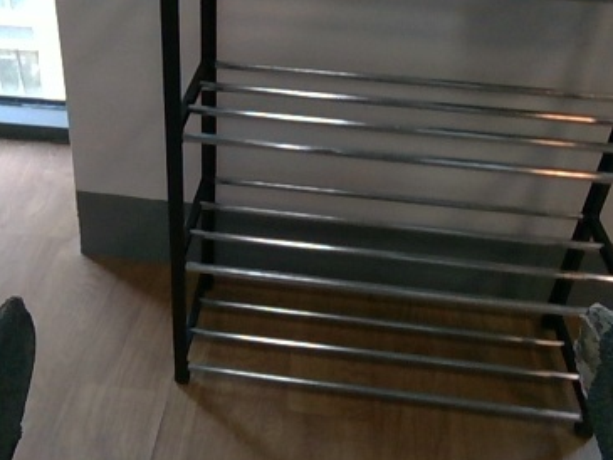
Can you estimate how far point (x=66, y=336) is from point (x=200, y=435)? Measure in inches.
about 8.5 inches

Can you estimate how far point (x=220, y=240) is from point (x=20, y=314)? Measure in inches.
about 32.0 inches

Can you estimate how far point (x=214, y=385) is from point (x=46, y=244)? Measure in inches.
about 14.4 inches

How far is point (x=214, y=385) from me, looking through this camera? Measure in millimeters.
about 754 millimeters

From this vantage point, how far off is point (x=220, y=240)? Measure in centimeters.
about 90.2 centimeters

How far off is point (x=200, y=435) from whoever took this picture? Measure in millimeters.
about 702 millimeters

